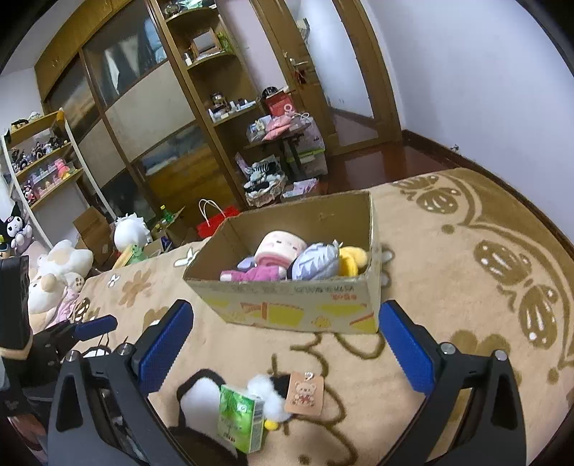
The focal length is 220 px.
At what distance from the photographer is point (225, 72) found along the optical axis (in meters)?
1.180

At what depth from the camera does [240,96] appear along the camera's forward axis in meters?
1.299

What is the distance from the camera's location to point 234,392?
191 mm

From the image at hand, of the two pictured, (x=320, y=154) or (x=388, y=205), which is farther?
(x=320, y=154)

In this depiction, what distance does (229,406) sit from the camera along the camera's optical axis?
18.2 centimetres

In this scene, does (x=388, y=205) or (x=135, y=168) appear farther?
(x=135, y=168)

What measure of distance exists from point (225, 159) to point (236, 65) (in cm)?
70.6

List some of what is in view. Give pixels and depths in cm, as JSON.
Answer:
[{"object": "bear tag", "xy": [304, 393], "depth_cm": 19.3}, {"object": "green carton", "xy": [240, 417], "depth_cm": 17.0}, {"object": "cardboard box", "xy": [297, 305], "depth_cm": 22.9}]

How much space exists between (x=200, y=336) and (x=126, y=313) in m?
0.311

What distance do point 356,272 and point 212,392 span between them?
0.258 m

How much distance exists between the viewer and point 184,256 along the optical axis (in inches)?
22.37

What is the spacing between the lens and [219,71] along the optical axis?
1.166 m

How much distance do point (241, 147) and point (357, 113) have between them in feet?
3.705

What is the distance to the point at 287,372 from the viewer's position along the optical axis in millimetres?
238

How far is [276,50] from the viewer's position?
1.335m

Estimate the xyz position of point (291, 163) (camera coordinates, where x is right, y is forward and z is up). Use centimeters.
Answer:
(3.8, 159.9, 56.1)

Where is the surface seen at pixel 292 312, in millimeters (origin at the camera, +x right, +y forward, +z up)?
(6, 243, -84)

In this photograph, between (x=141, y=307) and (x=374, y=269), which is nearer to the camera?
(x=374, y=269)
